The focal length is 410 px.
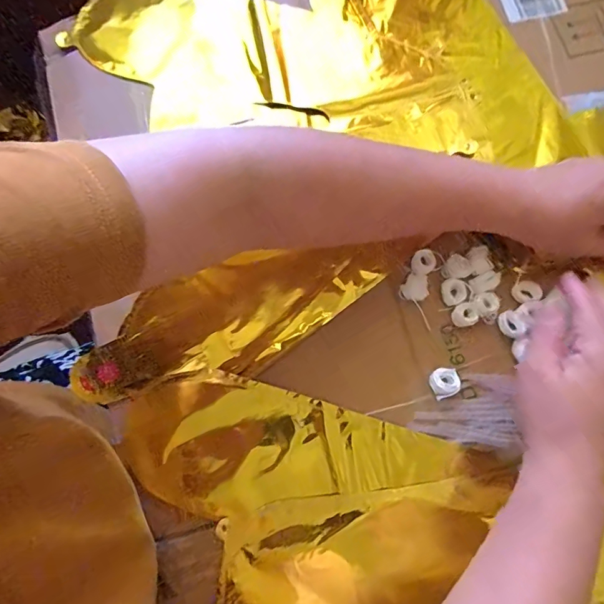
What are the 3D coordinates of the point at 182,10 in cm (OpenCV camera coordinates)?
(-12.3, -30.1, 42.3)

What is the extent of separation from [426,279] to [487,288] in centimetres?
5.4

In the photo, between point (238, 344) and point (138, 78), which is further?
point (138, 78)

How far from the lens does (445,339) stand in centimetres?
34.6

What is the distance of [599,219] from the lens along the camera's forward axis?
306 millimetres

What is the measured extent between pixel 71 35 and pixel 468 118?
0.401m

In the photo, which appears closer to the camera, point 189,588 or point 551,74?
point 189,588

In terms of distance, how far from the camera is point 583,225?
31.1 centimetres

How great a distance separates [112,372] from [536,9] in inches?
20.69

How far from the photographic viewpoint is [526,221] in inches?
12.42

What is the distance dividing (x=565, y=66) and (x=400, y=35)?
163 millimetres

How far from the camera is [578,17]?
412 mm

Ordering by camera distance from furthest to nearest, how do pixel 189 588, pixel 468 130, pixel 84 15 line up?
pixel 84 15 > pixel 468 130 > pixel 189 588

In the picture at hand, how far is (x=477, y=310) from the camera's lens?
0.339 meters

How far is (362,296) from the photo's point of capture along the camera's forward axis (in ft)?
1.139

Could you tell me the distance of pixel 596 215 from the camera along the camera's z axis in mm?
305

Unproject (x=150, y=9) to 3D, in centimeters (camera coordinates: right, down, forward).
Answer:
(-15.8, -30.6, 42.9)

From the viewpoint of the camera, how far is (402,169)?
0.286 metres

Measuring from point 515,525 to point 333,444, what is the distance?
0.438 feet

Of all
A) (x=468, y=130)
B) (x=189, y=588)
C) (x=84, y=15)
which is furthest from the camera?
(x=84, y=15)

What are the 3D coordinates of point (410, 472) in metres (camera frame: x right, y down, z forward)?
(0.086, 0.135, 0.325)

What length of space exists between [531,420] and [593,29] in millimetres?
404

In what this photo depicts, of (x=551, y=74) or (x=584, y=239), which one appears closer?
(x=584, y=239)
